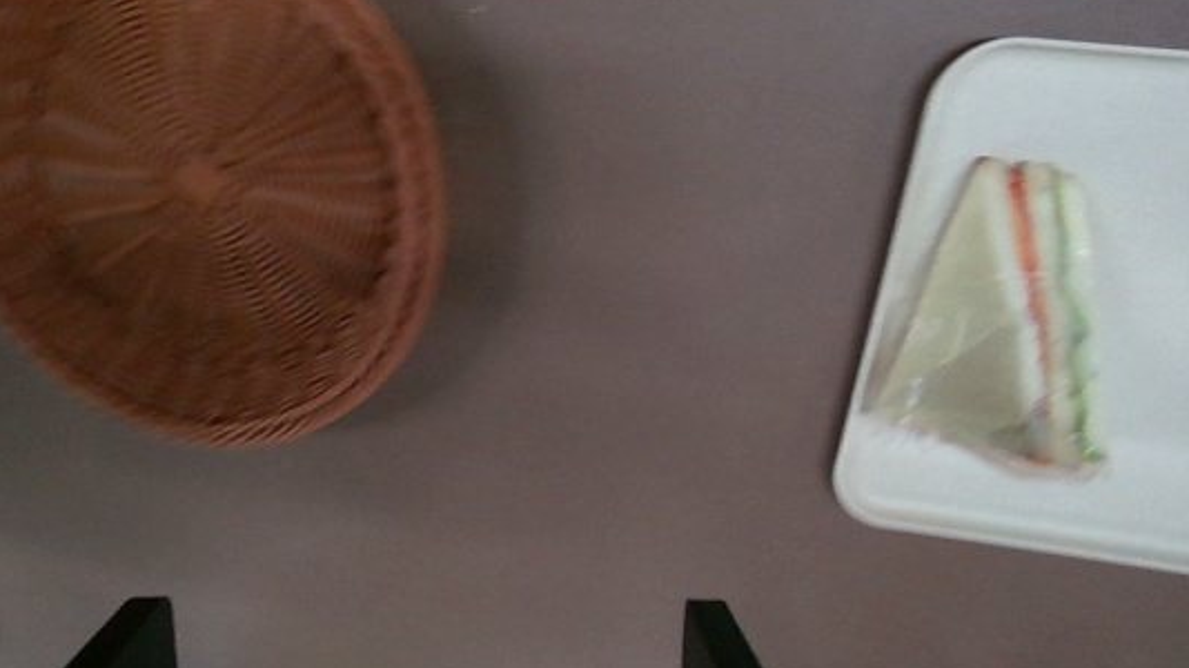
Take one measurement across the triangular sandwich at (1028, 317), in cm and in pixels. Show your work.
Physical span ≈ 14.5 cm
Opposite edges: (980, 450), (1077, 184)
Apparent span = √((1077 - 980)² + (450 - 184)²) = 283 px
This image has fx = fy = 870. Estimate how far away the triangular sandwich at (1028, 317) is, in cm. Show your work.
Depth = focal length · physical span / apparent span = 870 · 14.5 / 283 = 44.6 cm
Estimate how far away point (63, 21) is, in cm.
45.7
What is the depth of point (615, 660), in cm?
57.0
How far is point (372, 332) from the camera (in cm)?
46.8
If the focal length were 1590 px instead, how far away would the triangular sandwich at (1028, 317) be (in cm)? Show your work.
Depth = focal length · physical span / apparent span = 1590 · 14.5 / 283 = 81.5 cm
